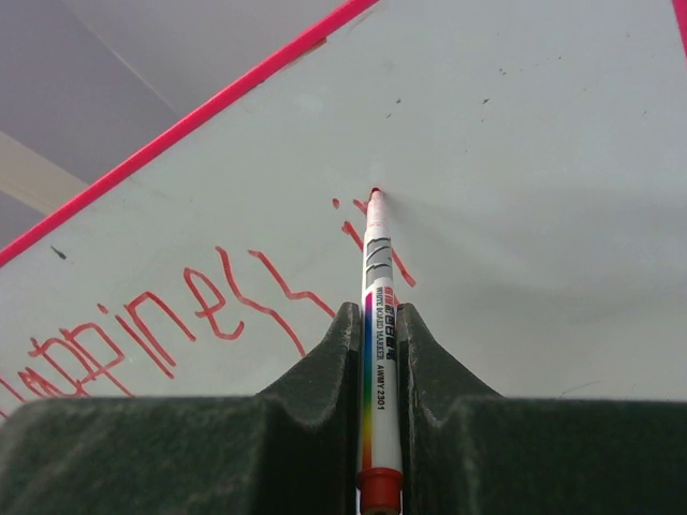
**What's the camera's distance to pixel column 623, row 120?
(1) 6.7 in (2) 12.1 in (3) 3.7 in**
1

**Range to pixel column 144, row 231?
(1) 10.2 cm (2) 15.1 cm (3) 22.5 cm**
3

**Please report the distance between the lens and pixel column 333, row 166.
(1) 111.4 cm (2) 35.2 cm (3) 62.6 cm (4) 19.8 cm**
4

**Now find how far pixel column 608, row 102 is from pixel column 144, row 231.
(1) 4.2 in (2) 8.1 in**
2

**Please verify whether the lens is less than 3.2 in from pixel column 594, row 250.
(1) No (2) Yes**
1

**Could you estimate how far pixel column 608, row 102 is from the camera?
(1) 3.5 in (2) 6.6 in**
2

